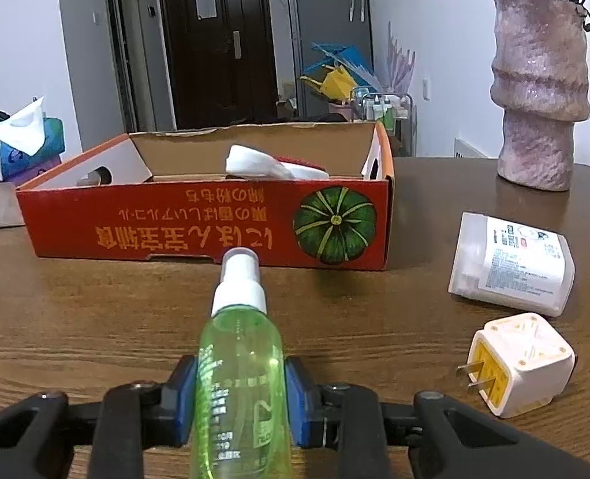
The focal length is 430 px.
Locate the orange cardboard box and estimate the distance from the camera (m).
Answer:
[205,224], 0.321 m

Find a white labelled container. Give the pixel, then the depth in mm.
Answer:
(511, 273), 249 mm

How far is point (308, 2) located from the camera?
2.671 metres

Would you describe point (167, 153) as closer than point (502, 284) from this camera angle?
No

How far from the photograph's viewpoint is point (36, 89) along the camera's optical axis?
2.369m

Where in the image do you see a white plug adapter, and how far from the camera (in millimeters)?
[523,365], 173 millimeters

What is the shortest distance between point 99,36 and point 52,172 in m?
3.114

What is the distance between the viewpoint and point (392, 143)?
78.22 inches

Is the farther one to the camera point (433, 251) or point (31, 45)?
point (31, 45)

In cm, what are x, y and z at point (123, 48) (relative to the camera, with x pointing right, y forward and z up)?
(-148.4, 336.7, 174.8)

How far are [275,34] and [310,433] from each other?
4.831 metres

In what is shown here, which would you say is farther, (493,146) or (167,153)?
(493,146)

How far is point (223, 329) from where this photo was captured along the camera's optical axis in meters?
0.135

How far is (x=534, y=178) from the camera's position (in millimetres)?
480

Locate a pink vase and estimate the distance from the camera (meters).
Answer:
[540, 91], 0.427 meters

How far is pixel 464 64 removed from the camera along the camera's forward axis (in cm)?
131.2

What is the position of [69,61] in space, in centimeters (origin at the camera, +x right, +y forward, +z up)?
(-144.3, 238.1, 120.9)

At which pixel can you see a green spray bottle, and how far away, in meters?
[241, 368], 0.121 meters

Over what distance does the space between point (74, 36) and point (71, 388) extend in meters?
2.995

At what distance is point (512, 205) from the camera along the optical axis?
1.432 ft

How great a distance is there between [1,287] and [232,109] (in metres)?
4.622

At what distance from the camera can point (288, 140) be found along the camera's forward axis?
51.5cm
